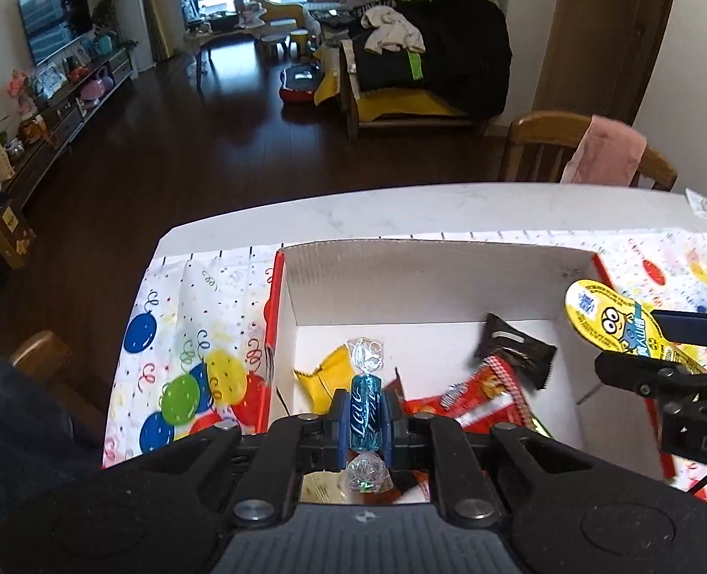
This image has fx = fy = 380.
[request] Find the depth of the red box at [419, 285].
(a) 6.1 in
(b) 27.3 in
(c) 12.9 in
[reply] c
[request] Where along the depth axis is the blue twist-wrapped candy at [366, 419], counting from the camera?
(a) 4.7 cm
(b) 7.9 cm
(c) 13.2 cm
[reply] c
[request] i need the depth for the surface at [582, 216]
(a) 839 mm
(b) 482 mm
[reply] b
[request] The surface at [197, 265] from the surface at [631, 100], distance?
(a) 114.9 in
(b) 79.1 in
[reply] a
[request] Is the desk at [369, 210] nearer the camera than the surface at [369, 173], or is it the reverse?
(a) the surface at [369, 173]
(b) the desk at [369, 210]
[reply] b
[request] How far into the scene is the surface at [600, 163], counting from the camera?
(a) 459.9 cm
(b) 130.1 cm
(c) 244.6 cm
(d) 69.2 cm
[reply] d
